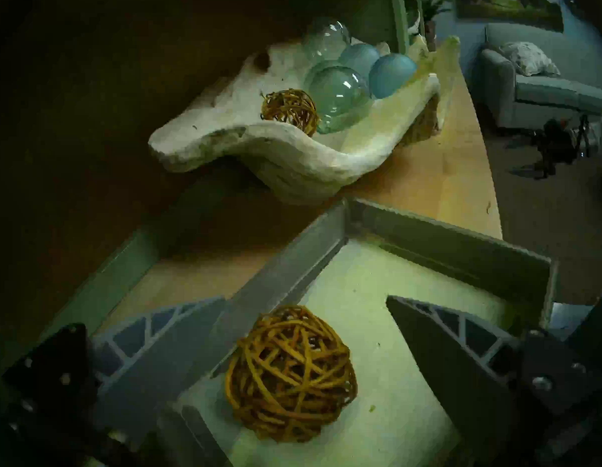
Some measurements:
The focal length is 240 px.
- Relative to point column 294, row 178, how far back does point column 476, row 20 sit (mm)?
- Approximately 1512 mm
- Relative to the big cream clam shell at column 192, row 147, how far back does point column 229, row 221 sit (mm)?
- Approximately 198 mm
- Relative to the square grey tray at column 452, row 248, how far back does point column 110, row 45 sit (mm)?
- Approximately 54 mm
